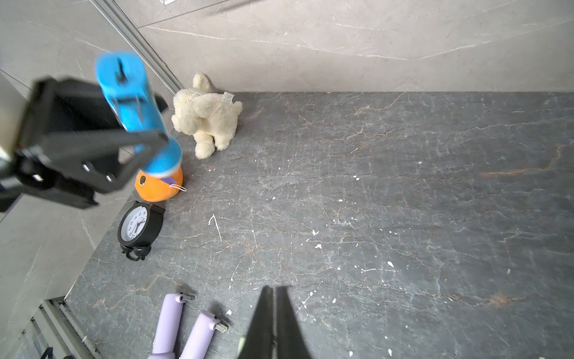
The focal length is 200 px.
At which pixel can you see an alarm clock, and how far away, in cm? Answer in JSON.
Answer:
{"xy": [138, 225], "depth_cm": 50.7}

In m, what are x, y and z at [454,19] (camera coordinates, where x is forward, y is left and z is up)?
(0.309, -0.274, 0.229)

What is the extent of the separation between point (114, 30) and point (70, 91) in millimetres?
617

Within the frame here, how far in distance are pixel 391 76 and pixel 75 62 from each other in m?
0.79

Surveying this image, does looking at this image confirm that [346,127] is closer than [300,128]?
Yes

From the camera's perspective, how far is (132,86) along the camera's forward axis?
13.9 cm

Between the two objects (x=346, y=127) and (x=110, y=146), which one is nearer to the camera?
(x=110, y=146)

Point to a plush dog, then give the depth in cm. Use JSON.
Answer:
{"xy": [205, 118], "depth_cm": 50.7}

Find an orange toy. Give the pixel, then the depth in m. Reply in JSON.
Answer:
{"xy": [157, 188], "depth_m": 0.478}

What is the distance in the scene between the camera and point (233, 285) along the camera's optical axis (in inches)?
14.98

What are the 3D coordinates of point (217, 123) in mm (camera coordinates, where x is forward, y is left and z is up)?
(517, 151, 135)

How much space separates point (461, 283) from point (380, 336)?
127mm

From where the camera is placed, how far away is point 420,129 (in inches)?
14.87

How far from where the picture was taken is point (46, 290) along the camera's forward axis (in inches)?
22.11

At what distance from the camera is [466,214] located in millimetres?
297

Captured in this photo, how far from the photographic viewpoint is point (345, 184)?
0.39 m

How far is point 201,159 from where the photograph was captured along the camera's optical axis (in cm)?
57.5

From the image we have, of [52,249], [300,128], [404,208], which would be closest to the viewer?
[404,208]

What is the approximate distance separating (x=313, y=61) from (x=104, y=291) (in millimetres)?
722

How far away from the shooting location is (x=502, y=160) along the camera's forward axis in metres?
0.31
